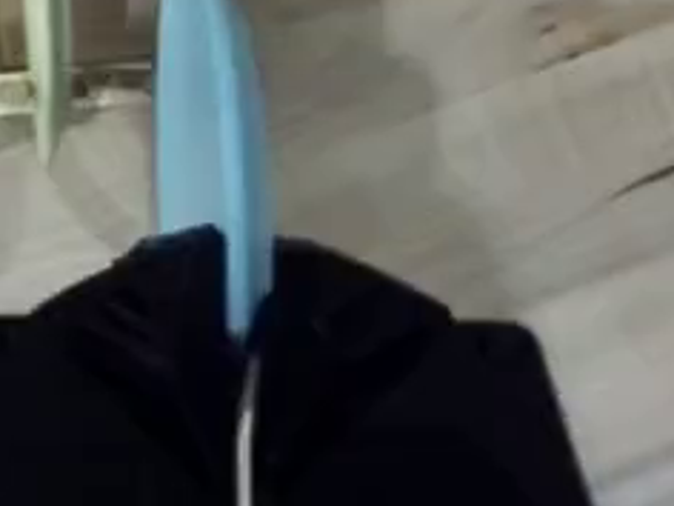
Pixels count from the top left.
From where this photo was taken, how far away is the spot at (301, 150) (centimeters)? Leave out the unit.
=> 41.7
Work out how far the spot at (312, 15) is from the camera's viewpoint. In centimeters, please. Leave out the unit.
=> 40.8
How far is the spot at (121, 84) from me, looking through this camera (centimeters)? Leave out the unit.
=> 38.6
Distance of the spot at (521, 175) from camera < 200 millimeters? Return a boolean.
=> False
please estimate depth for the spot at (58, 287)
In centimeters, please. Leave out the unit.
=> 40.8
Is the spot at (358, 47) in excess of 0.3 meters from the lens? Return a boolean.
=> True
